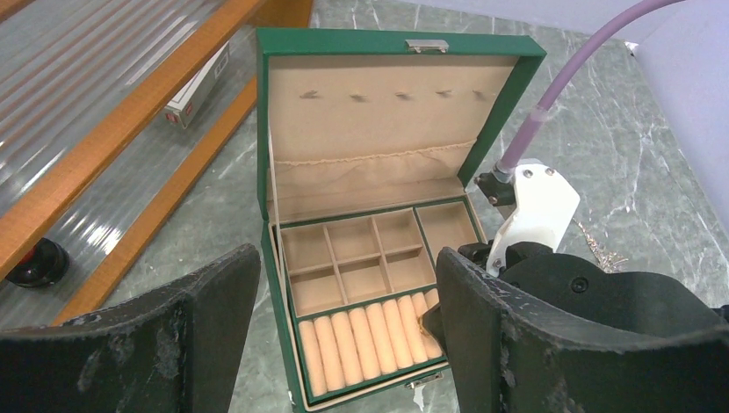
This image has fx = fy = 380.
From the camera, pixel column 328, row 129 is more distant than pixel column 543, row 378 by 25 centimetres.
The distance from the camera to pixel column 386, row 170 comes out to 38 centimetres.
From the lens, pixel column 201, row 216 is about 40 centimetres away.
The real-world distance between pixel column 494, row 324 and pixel column 543, row 378 is approximately 2 centimetres.
Pixel column 205, row 85 lies at a distance from pixel column 99, row 392 of about 41 centimetres.
Of pixel column 205, row 85 and pixel column 99, row 392, the one with the larger depth is pixel column 205, row 85.
Pixel column 201, row 216 and pixel column 386, row 170 sit about 20 centimetres from each other.
Pixel column 494, row 324 lies at roughly 8 centimetres from the camera.
